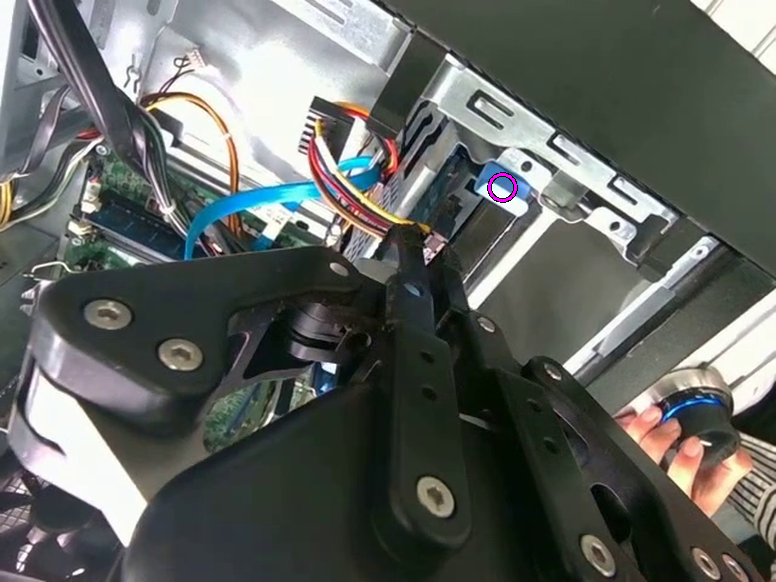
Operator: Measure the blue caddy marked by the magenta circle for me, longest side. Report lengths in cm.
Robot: 1.7 centimeters
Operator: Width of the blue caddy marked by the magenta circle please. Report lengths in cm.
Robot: 1.1 centimeters
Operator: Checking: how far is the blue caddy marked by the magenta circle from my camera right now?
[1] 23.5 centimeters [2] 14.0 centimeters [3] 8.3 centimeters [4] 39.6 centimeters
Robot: 2
